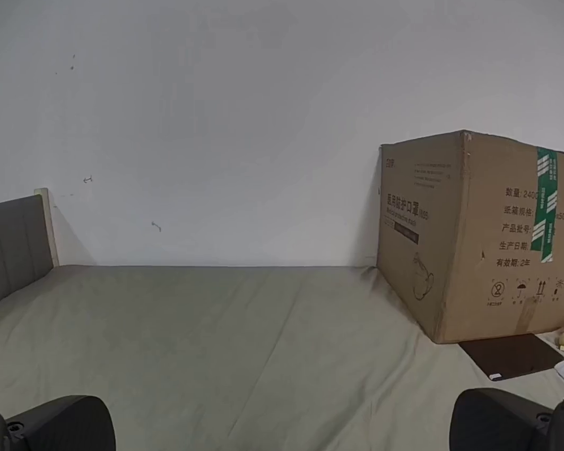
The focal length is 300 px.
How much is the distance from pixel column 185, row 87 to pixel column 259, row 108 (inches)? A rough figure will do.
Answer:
12in
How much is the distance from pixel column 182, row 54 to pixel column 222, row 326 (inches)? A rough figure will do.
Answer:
41in
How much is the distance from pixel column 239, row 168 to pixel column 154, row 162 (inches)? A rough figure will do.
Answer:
14in
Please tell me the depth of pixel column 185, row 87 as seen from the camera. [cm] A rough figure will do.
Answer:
109cm
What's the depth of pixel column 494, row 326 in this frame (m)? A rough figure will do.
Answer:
0.61m
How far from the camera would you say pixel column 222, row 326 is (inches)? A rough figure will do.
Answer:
29in
